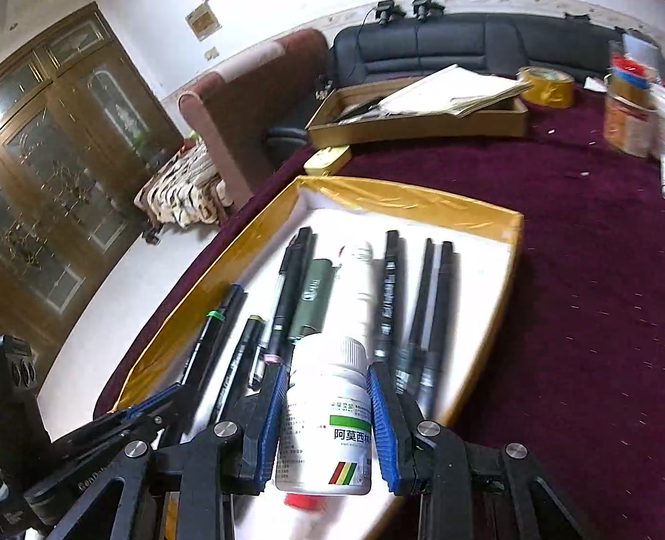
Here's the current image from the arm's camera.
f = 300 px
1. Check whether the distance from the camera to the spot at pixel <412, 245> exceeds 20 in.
No.
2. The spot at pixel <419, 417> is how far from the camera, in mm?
82 mm.
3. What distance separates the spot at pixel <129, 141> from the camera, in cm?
233 cm.
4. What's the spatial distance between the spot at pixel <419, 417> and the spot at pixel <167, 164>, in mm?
2780 mm.
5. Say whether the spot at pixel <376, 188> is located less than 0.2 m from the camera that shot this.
No.
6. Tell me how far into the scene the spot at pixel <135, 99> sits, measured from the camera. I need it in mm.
2256 mm.
